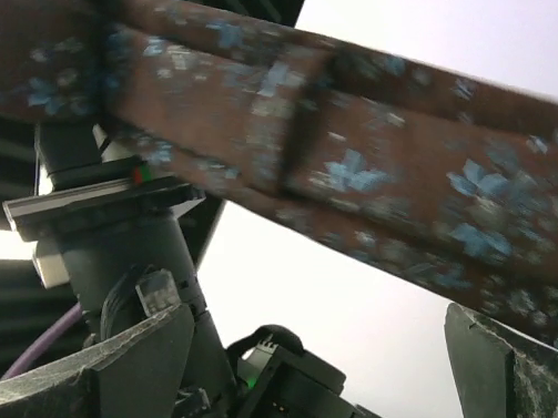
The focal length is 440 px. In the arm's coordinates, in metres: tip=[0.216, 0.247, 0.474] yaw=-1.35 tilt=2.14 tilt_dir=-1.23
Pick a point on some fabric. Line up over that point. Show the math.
Fabric: at (531, 210)
Going straight down, the gripper lands at: (317, 314)
Gap right in the image ≈ 0.013 m
Gap up in the image ≈ -0.070 m, after correcting for the viewing angle (in raw pixels, the point is above the landing spot)
Image right, in the arm's axes = (cos(yaw), sin(yaw)) = (cos(-1.35), sin(-1.35)) = (0.219, -0.976)
Image up, in the arm's axes = (-sin(yaw), cos(yaw)) = (0.976, 0.219)
Move = gap right × image right + gap up × image up = 0.013 × (0.219, -0.976) + (-0.070) × (0.976, 0.219) = (-0.065, -0.028) m
Goal = tip + move = (0.216, 0.247) + (-0.065, -0.028) = (0.151, 0.219) m
Length of the move = √((-0.065)² + (-0.028)²) = 0.071 m
Lined up before moving (within 0.02 m)? 0.071 ≥ 0.02, so no
